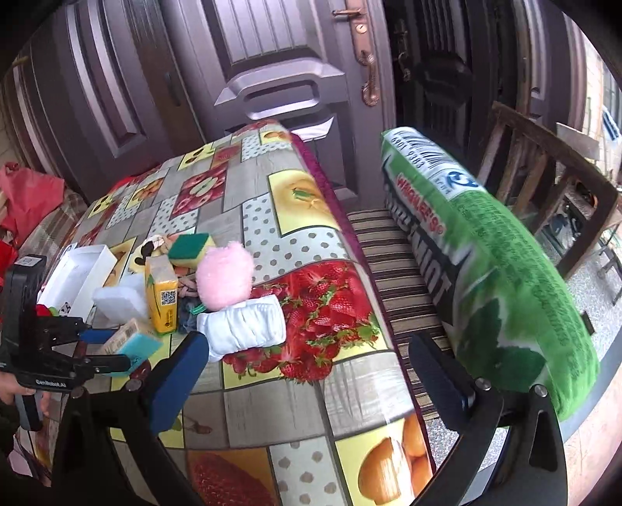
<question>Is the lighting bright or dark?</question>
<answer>Bright</answer>
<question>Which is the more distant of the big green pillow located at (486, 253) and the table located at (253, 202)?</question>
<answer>table</answer>
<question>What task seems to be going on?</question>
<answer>Handling small items on a table</answer>
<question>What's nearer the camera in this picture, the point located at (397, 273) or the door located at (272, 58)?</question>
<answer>point located at (397, 273)</answer>
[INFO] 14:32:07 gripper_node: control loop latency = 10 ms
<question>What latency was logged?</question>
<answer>10 ms</answer>
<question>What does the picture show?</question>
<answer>A table with a fruit-patterned cover holds a cluster of small items, with a large green bag beside it, dark doors behind and black grippers in front.</answer>
